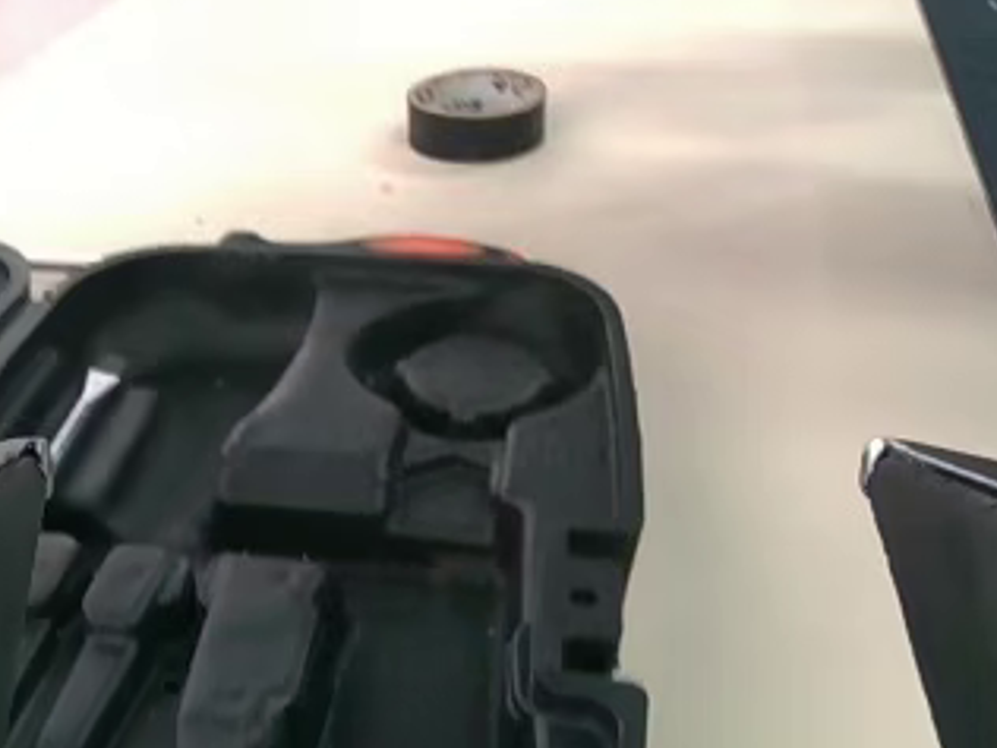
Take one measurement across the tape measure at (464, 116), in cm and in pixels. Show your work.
Actual size ≈ 4.8 cm
Edge pixels: (408, 116), (544, 116)
Size in the image = 544 - 408 = 136 px
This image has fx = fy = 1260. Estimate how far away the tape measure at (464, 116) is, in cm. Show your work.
Distance from the camera = focal length * actual size / size in the image = 1260 * 4.8 / 136 = 44.5 cm
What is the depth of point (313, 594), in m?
0.221
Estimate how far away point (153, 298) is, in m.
0.323
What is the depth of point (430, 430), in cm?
27.4
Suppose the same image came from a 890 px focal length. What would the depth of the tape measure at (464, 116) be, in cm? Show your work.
Distance from the camera = focal length * actual size / size in the image = 890 * 4.8 / 136 = 31.4 cm
